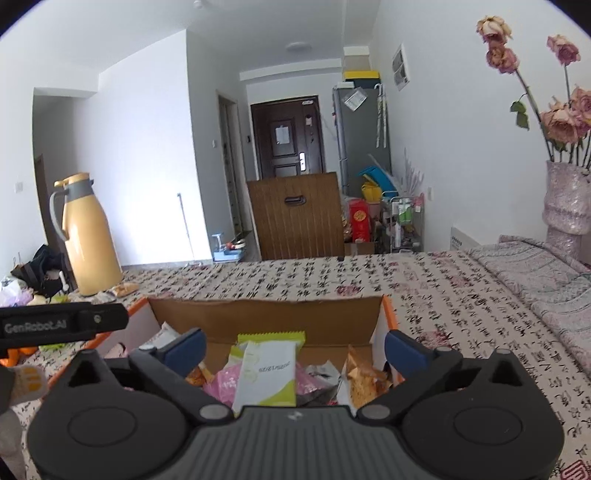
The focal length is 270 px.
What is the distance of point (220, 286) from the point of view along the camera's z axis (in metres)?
0.537

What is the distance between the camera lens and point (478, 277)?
1.449ft

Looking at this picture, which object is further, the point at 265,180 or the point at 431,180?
the point at 431,180

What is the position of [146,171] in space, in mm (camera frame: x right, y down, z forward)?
(-1620, -1030, 2526)

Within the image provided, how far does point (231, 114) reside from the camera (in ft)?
11.677

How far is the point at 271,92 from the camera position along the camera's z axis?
396.9cm

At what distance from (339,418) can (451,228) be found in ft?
5.128

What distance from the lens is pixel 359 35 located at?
235.3cm

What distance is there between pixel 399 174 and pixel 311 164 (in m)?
2.304

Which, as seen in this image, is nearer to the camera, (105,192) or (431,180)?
(431,180)

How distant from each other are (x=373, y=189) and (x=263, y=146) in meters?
2.716

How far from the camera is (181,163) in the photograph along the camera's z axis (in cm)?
247.8

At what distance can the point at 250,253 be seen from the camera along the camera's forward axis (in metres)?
3.141

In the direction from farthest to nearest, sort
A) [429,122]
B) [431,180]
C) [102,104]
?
1. [102,104]
2. [431,180]
3. [429,122]

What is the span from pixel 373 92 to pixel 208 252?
2.480 metres

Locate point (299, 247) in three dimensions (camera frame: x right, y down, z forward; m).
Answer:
(0.012, -0.082, 1.170)

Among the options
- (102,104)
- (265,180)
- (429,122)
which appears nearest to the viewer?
(265,180)

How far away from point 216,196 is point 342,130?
1.586m

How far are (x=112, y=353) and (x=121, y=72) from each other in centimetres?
348.3

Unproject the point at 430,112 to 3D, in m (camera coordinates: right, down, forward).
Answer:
(0.830, -0.954, 1.359)

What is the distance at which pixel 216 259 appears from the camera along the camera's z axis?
2825 millimetres

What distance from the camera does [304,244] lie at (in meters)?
1.169
